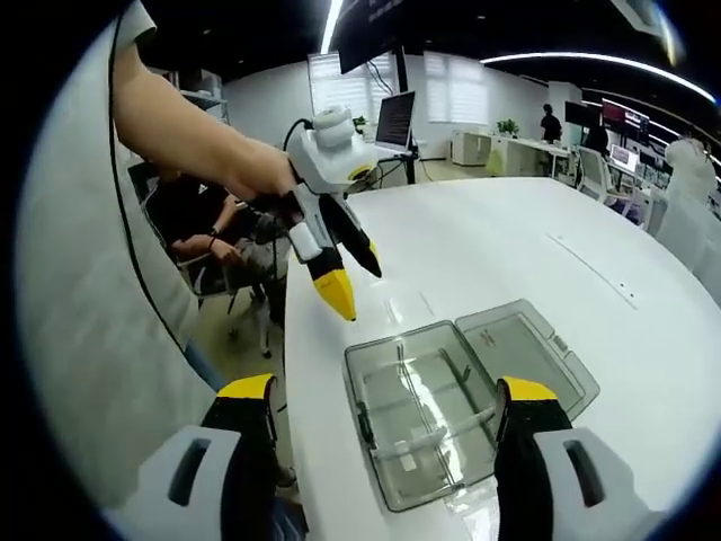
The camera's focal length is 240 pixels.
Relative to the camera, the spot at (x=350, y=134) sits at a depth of 0.181 metres.
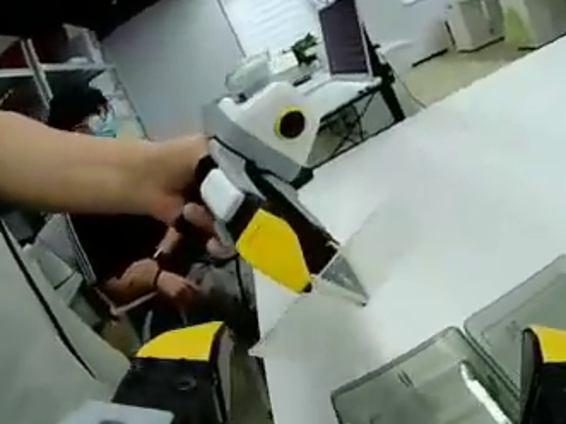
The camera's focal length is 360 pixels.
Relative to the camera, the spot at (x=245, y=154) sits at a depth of 0.265 metres.
